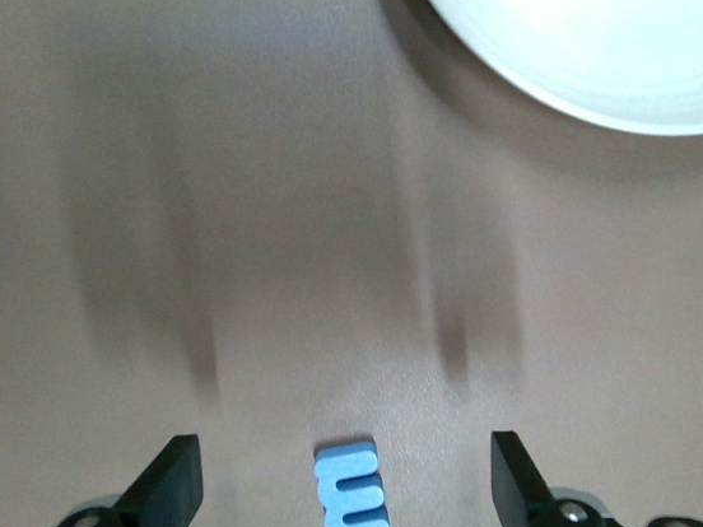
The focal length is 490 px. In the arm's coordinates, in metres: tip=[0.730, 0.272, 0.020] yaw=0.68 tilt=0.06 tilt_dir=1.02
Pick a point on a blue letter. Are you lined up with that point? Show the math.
Blue letter: pixel (349, 500)
Spot straight below the gripper: (347, 412)
Offset right in the image ≈ 0.000 m
Offset up in the image ≈ -0.031 m
Image right, in the arm's axes = (cos(yaw), sin(yaw)) = (cos(0.68), sin(0.68)) = (0.778, 0.629)
Image up, in the arm's axes = (-sin(yaw), cos(yaw)) = (-0.629, 0.778)
Move = offset right * image right + offset up * image up = 0.000 * (0.778, 0.629) + (-0.031) * (-0.629, 0.778) = (0.019, -0.024) m
New position = tip + move = (0.730, 0.272) + (0.019, -0.024) = (0.749, 0.248) m
Distance to move = sqrt(0.019^2 + (-0.024)^2) = 0.031 m
Lined up (within 0.02 m)? 0.031 >= 0.02, so no
